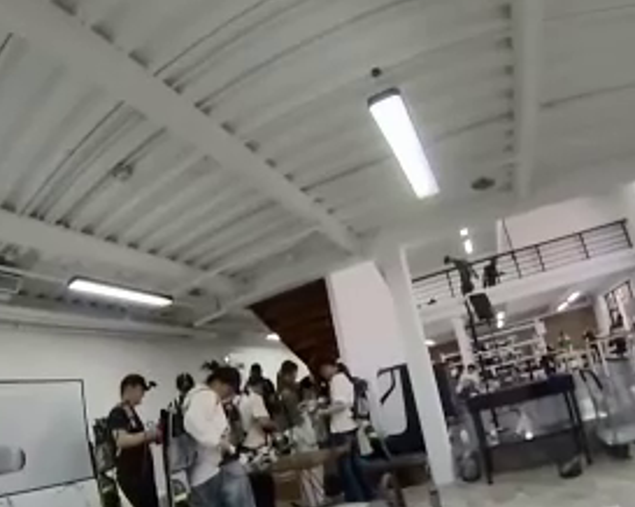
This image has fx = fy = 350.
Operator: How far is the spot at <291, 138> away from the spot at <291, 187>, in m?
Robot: Approximately 0.538 m
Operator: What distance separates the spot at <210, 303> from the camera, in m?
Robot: Approximately 4.962 m
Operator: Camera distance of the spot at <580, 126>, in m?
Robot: Approximately 2.592 m
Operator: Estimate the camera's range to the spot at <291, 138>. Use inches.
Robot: Approximately 101.8 in
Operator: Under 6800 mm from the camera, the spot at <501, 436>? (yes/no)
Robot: Yes
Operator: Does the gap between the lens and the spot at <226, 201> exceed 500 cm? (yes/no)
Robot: No
